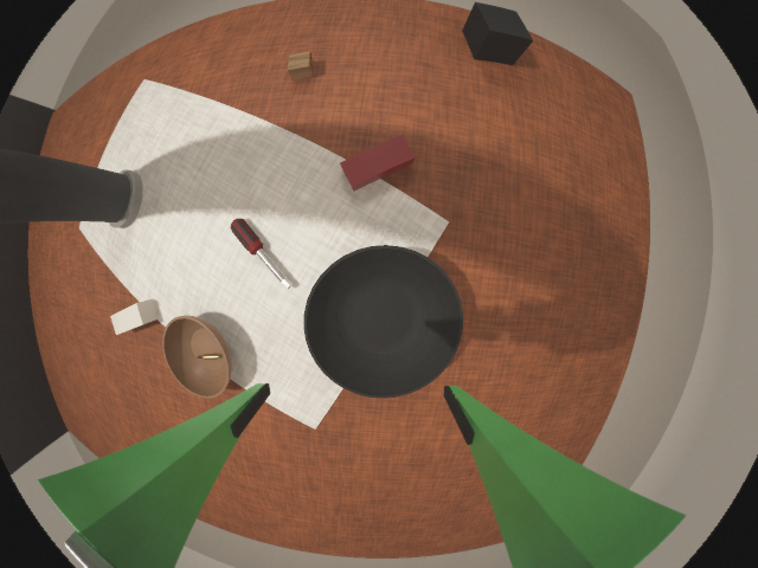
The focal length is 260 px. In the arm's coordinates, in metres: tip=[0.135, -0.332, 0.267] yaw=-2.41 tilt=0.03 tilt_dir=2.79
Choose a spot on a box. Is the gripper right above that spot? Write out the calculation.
Box: at (495, 34)
Going straight down, the gripper lands at: (364, 309)
Gap right in the image ≈ 0.158 m
Gap up in the image ≈ 0.336 m
Image right, in the arm's axes = (cos(yaw), sin(yaw)) = (cos(-2.41), sin(-2.41)) = (-0.744, -0.668)
Image up, in the arm's axes = (-sin(yaw), cos(yaw)) = (0.668, -0.744)
Move = gap right * image right + gap up * image up = 0.158 * (-0.744, -0.668) + 0.336 * (0.668, -0.744) = (0.107, -0.356) m
Target = tip + move = (0.135, -0.332) + (0.107, -0.356) = (0.242, -0.688) m
Distance to move = sqrt(0.107^2 + (-0.356)^2) = 0.372 m
Lined up (within 0.02 m)? 0.372 >= 0.02, so no
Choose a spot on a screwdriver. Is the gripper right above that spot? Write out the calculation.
Screwdriver: at (256, 247)
Going straight down, the gripper lands at: (364, 309)
Gap right in the image ≈ -0.114 m
Gap up in the image ≈ 0.070 m
Image right, in the arm's axes = (cos(yaw), sin(yaw)) = (cos(-2.41), sin(-2.41)) = (-0.744, -0.668)
Image up, in the arm's axes = (-sin(yaw), cos(yaw)) = (0.668, -0.744)
Move = gap right * image right + gap up * image up = -0.114 * (-0.744, -0.668) + 0.070 * (0.668, -0.744) = (0.132, 0.024) m
Target = tip + move = (0.135, -0.332) + (0.132, 0.024) = (0.267, -0.308) m
Distance to move = sqrt(0.132^2 + 0.024^2) = 0.134 m
Lined up (within 0.02 m)? 0.134 >= 0.02, so no
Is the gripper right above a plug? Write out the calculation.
Plug: at (210, 356)
Going straight down, the gripper lands at: (364, 309)
Gap right in the image ≈ -0.200 m
Gap up in the image ≈ -0.061 m
Image right, in the arm's axes = (cos(yaw), sin(yaw)) = (cos(-2.41), sin(-2.41)) = (-0.744, -0.668)
Image up, in the arm's axes = (-sin(yaw), cos(yaw)) = (0.668, -0.744)
Move = gap right * image right + gap up * image up = -0.200 * (-0.744, -0.668) + (-0.061) * (0.668, -0.744) = (0.108, 0.179) m
Target = tip + move = (0.135, -0.332) + (0.108, 0.179) = (0.243, -0.153) m
Distance to move = sqrt(0.108^2 + 0.179^2) = 0.209 m
Lined up (within 0.02 m)? 0.209 >= 0.02, so no
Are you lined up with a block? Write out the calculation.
Block: at (377, 162)
Going straight down, the gripper lands at: (364, 309)
Gap right in the image ≈ 0.014 m
Gap up in the image ≈ 0.152 m
Image right, in the arm's axes = (cos(yaw), sin(yaw)) = (cos(-2.41), sin(-2.41)) = (-0.744, -0.668)
Image up, in the arm's axes = (-sin(yaw), cos(yaw)) = (0.668, -0.744)
Move = gap right * image right + gap up * image up = 0.014 * (-0.744, -0.668) + 0.152 * (0.668, -0.744) = (0.091, -0.122) m
Target = tip + move = (0.135, -0.332) + (0.091, -0.122) = (0.226, -0.454) m
Distance to move = sqrt(0.091^2 + (-0.122)^2) = 0.152 m
Lined up (within 0.02 m)? 0.152 >= 0.02, so no
